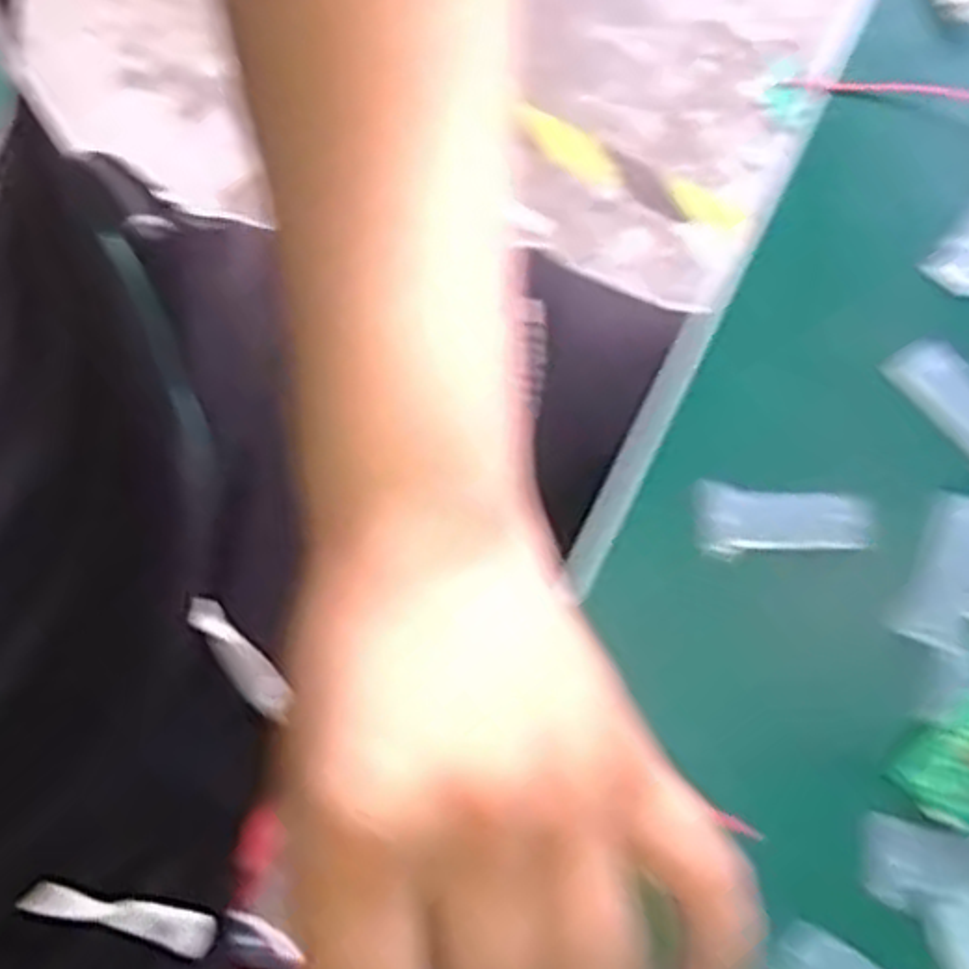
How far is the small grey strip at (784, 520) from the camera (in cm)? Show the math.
Edge pixels: (694, 516), (876, 534)
True size ≈ 5.5 cm
Apparent size = sqrt((876 - 694)^2 + (534 - 516)^2) = 183 px
Focal length ≈ 1210 px
Distance from the camera = focal length * true size / apparent size = 1210 * 5.5 / 183 = 36.4 cm
